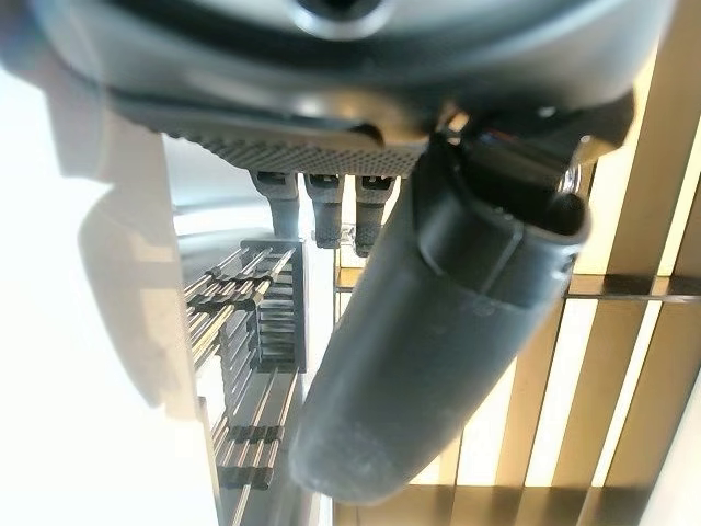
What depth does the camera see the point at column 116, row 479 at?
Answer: around 0.088 metres
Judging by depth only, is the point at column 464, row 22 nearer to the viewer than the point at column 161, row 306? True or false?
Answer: true
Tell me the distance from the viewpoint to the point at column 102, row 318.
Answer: around 0.070 metres
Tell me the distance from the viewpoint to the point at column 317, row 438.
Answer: around 0.082 metres
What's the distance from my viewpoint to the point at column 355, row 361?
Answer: around 0.068 metres
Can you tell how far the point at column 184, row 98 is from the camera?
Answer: around 0.054 metres
